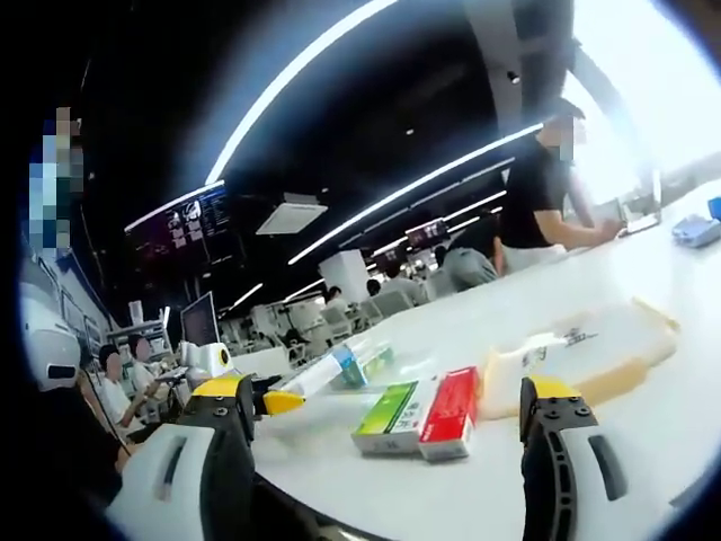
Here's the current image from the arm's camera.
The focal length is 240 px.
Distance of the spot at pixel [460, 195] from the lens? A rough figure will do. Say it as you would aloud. sixteen feet
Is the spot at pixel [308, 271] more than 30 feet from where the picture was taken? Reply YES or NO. NO
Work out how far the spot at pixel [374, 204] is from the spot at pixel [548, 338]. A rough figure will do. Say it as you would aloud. fourteen feet
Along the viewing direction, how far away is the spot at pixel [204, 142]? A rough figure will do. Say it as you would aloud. five feet
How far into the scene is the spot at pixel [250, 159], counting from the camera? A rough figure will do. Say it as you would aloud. seven feet
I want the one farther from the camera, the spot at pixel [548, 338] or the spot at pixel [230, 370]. the spot at pixel [230, 370]
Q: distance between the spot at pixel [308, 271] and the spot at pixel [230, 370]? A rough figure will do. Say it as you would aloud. sixteen feet
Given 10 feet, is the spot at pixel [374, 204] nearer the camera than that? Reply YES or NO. NO
